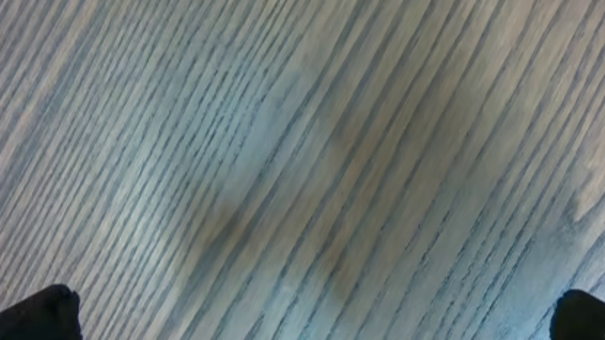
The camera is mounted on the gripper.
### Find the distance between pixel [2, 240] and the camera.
20.3 centimeters.

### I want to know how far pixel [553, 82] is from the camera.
18.7 centimeters.

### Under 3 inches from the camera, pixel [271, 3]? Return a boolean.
False

